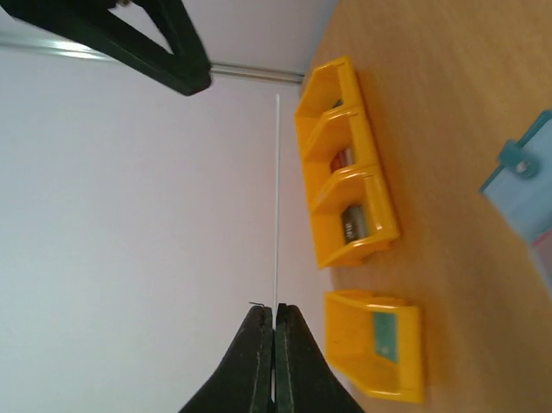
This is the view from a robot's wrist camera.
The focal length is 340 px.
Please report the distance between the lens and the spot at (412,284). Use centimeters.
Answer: It's about 48.7 centimeters away.
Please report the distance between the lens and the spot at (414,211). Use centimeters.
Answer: Approximately 48.8 centimeters.
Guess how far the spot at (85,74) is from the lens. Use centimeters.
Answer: 80.9 centimeters or so.
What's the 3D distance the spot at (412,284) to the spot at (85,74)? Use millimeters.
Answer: 847 millimeters or so.
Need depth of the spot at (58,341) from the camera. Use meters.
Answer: Depth: 0.559 meters.
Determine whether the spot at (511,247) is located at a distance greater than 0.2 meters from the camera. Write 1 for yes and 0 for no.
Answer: 1
